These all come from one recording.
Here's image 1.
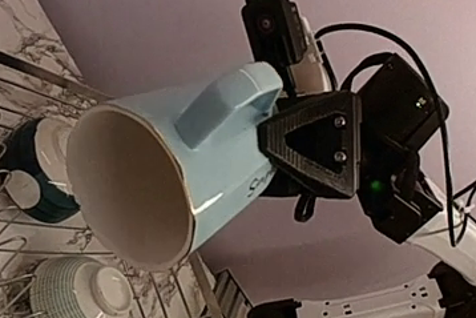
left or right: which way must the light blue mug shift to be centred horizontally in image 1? Right
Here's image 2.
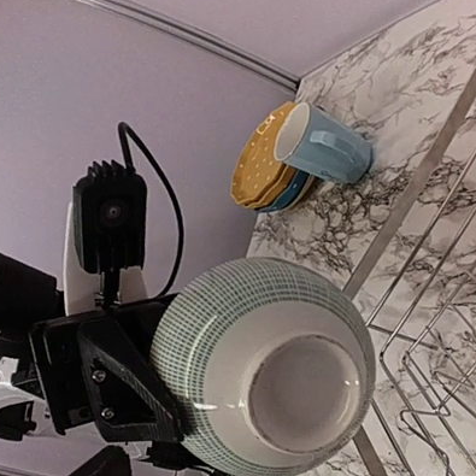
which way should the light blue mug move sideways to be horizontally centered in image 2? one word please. Left
